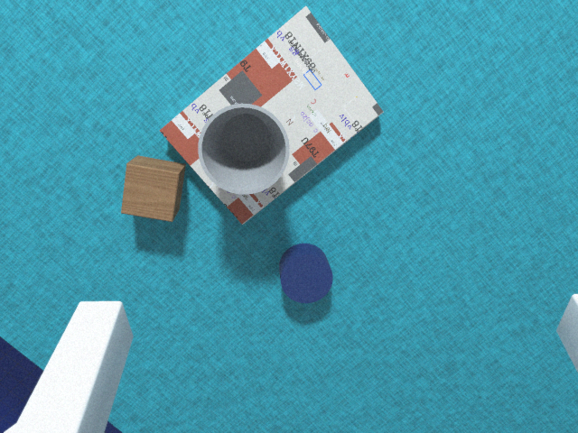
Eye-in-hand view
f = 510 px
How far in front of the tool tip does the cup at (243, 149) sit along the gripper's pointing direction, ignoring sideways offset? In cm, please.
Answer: In the gripper's forward direction, the gap from the tips to the cup at (243, 149) measures 34 cm.
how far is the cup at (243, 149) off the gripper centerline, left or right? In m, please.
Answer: I need to move sideways to line up with the cup at (243, 149), and the move is 0.06 m left.
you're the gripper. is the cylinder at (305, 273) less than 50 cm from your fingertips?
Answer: yes
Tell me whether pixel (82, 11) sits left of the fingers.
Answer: yes
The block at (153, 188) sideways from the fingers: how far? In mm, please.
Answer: I need to move sideways to line up with the block at (153, 188), and the move is 136 mm left.
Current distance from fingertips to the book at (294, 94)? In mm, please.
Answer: The separation between the fingertips and the book at (294, 94) measures 379 mm.
